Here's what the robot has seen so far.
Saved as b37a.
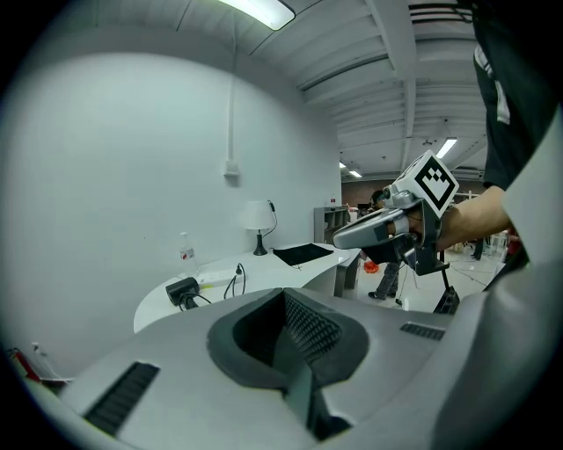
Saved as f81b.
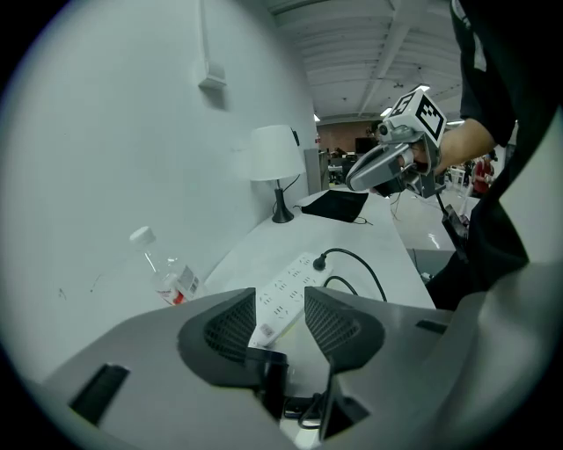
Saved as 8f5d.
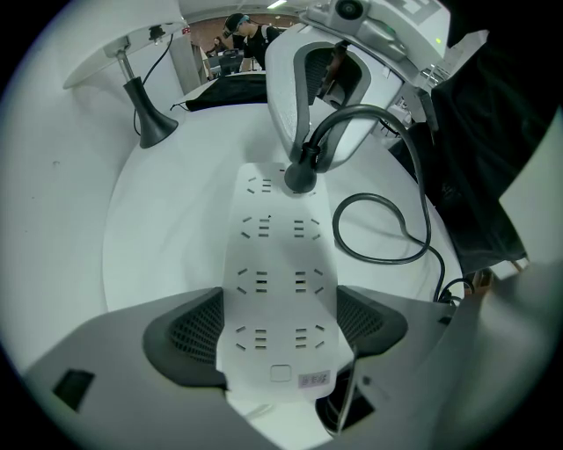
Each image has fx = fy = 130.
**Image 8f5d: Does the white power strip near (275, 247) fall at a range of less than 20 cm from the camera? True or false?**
True

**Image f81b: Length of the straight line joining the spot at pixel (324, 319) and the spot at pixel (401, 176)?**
25.0 cm

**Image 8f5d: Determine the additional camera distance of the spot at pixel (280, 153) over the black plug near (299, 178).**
7.8 cm

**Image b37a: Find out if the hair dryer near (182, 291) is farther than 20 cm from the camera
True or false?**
True

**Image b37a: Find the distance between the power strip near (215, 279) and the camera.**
50.6 cm

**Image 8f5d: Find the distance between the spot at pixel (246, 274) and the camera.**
9.3 cm

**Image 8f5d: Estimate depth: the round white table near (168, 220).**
12.9 cm

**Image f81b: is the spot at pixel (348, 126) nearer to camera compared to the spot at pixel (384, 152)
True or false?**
False

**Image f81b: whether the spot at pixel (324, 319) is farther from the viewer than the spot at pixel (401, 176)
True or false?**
False

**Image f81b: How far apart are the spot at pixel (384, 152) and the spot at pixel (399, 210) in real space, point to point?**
278.5 cm

